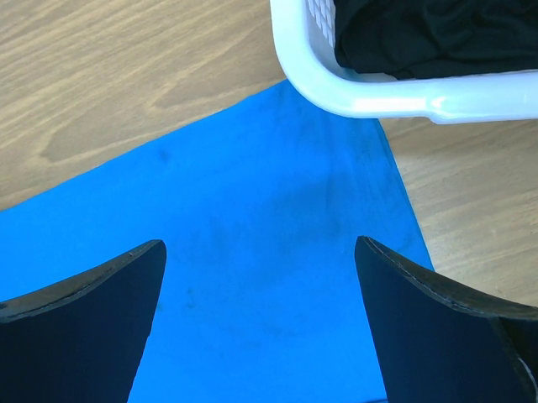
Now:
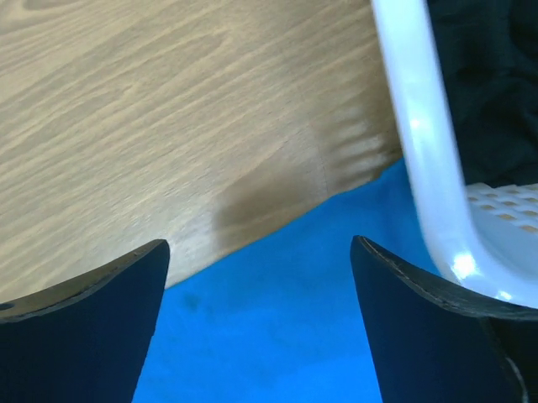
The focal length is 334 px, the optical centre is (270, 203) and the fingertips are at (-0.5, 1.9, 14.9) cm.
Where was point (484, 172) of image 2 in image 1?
[391, 65]
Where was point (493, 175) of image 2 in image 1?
[398, 67]
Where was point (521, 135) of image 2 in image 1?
[419, 33]
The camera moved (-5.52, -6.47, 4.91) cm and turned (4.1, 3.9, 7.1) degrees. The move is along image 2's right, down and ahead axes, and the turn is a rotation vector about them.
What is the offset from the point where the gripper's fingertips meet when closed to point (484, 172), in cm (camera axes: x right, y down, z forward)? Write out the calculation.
Match in image 1: (391, 65)
Lens distortion: small
With the camera's turn undone = (391, 65) rotated by (-4.1, -3.9, -7.1) degrees = (347, 83)
Parallax in x = 347 − 484 = -137 px
Pixels from centre = 347 − 270 = 77 px
Depth = (focal length × move right − pixels from centre × move ahead) ÷ parallax = (334 × (-5.52) − 77 × 4.91) ÷ (-137) = (-1843.68 − 378.07) ÷ (-137) = -2221.75 ÷ (-137) = 16.2 cm
Right of the camera = (x − centre x) × depth ÷ focal length = (484 − 270) × 16.2 ÷ 334 = 10.4 cm
Down from the camera = (y − centre y) × depth ÷ focal length = (172 − 203) × 16.2 ÷ 334 = -1.5 cm
Offset = (right, down, depth) − fingertips = (10.4, -1.5, 16.2) − (-0.5, 1.9, 14.9) = (10.9, -3.4, 1.3) cm
Would the fingertips close on that exact spot? no
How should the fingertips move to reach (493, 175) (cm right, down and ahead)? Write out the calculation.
Match in image 1: (398, 67)
Lens distortion: small
With the camera's turn undone = (398, 67) rotated by (-4.1, -3.9, -7.1) degrees = (354, 84)
Parallax in x = 354 − 493 = -139 px
Pixels from centre = 354 − 270 = 84 px
Depth = (focal length × move right − pixels from centre × move ahead) ÷ parallax = (334 × (-5.52) − 84 × 4.91) ÷ (-139) = (-1843.68 − 412.44) ÷ (-139) = -2256.12 ÷ (-139) = 16.2 cm
Right of the camera ≈ 11.0 cm
Down from the camera ≈ -1.4 cm
Offset = (right, down, depth) − fingertips = (11.0, -1.4, 16.2) − (-0.5, 1.9, 14.9) = (11.5, -3.3, 1.3) cm
Would the fingertips close on that exact spot? no
